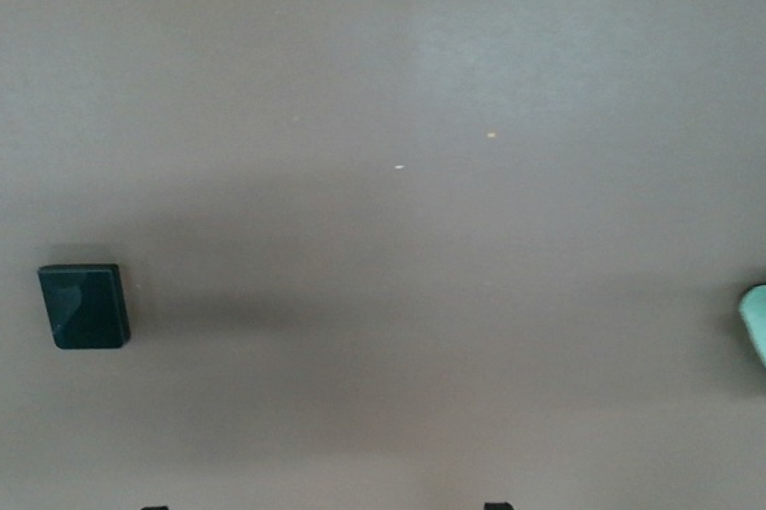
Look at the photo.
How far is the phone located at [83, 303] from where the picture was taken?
50.3 cm

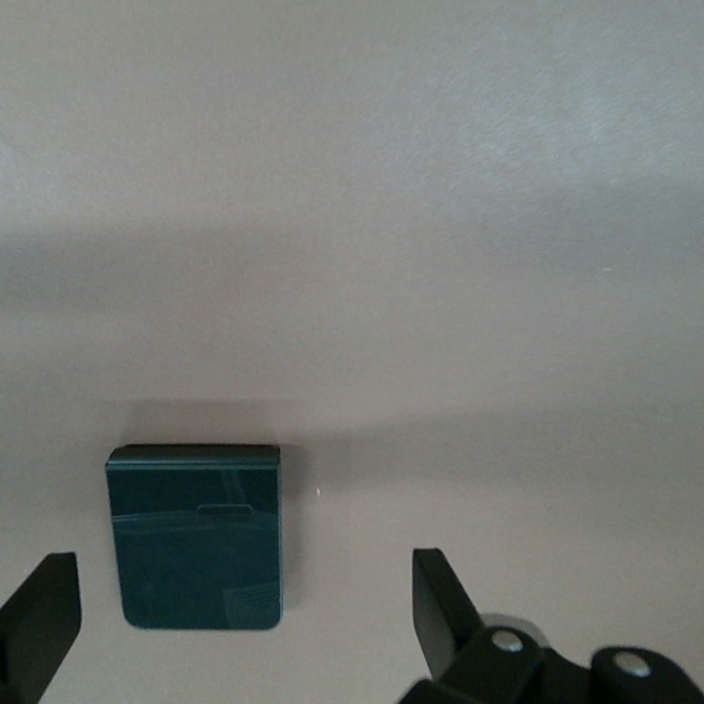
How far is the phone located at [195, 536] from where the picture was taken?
23.3 cm

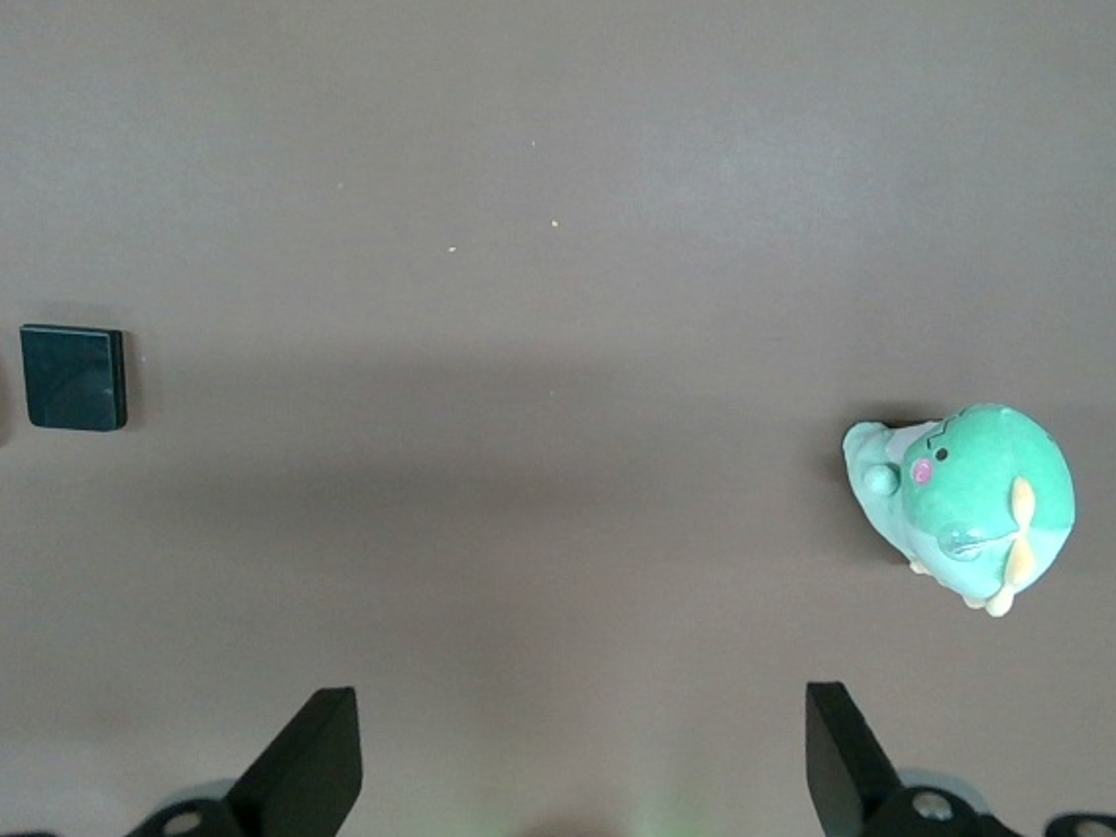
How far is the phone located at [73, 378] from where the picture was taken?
60.6 cm

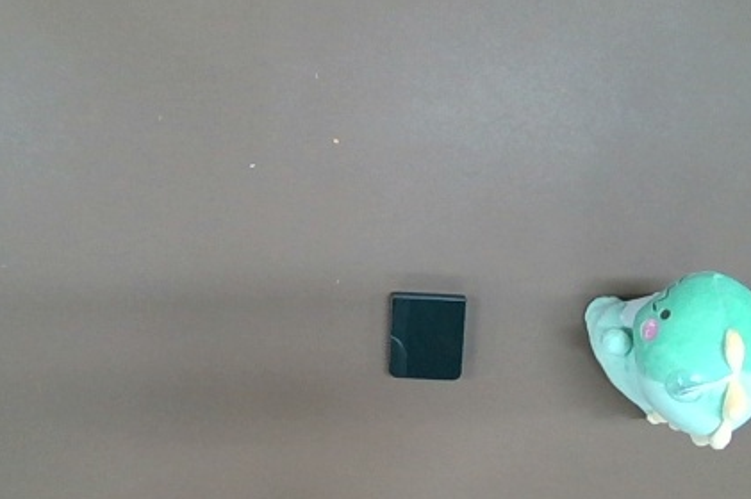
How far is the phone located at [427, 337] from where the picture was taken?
66.7 cm

